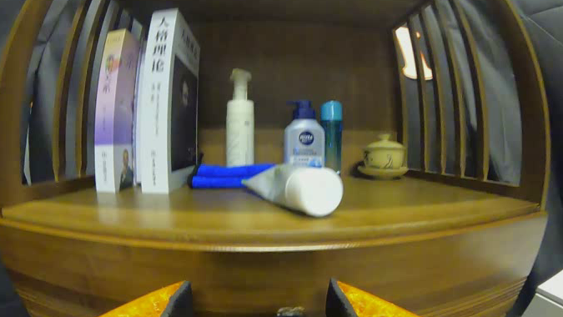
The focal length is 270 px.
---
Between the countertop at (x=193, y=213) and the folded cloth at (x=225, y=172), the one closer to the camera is the countertop.
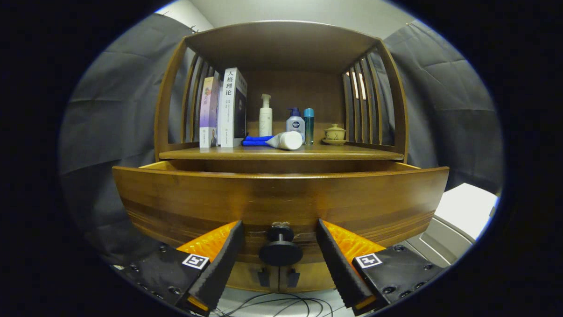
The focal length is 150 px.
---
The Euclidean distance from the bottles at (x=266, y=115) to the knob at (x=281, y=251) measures 452 mm.
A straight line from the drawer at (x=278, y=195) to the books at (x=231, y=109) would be 327 mm long.
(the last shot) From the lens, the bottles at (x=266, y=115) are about 481 mm away.
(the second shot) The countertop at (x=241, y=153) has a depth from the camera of 256 mm.
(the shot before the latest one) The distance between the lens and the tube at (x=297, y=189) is 200 mm.
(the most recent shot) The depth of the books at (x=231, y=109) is 371 mm.
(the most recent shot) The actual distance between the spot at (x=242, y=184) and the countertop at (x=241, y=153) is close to 128 mm.
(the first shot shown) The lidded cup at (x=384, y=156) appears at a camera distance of 421 mm.
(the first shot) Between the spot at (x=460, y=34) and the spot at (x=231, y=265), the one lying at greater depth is the spot at (x=460, y=34).
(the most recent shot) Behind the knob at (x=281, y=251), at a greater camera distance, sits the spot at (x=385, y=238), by 43 mm.
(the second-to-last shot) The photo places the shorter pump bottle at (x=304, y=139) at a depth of 402 mm.
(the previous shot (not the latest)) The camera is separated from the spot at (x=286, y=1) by 431 mm.
